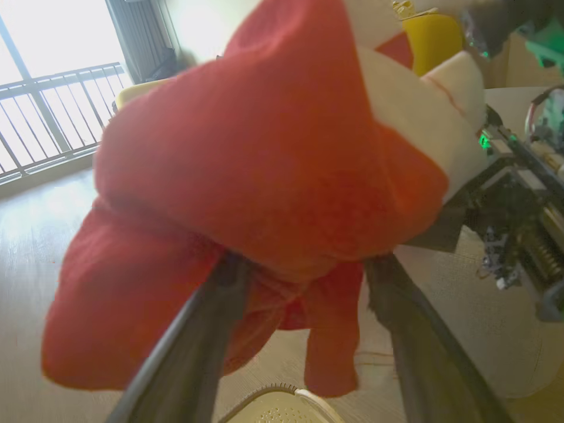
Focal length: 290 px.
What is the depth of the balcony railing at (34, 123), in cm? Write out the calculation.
True span ≈ 82.9 cm
Opposite edges: (24, 80), (44, 166)
Apparent span = sqrt((44 - 24)^2 + (166 - 80)^2) = 88 px
Distance = focal length * true span / apparent span = 290 * 82.9 / 88 = 273.2 cm
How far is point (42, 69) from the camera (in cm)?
270.9
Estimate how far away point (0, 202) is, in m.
2.412
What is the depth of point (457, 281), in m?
0.378
